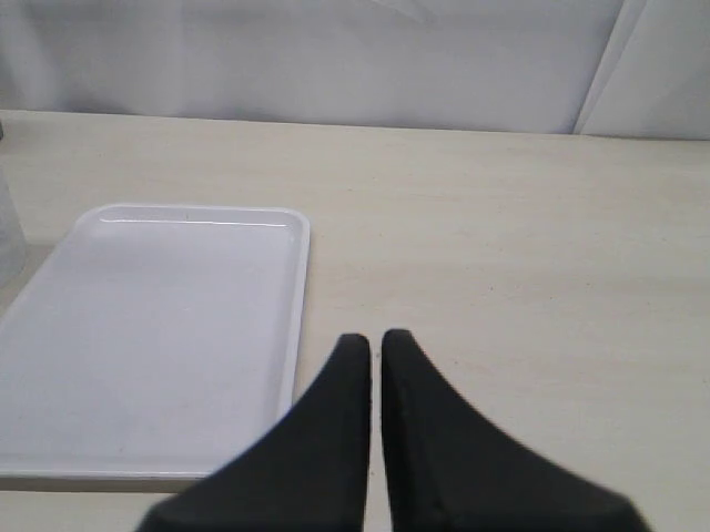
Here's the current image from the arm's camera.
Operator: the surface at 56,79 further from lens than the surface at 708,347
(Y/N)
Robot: Y.
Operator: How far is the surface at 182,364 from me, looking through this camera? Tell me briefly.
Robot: The distance from the camera to the surface at 182,364 is 14.5 inches.
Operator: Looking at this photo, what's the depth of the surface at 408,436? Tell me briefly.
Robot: Looking through the camera, the surface at 408,436 is about 3.0 inches away.
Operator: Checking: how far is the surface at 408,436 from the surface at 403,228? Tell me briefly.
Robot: Measured in 3D, the distance from the surface at 408,436 to the surface at 403,228 is 17.4 inches.
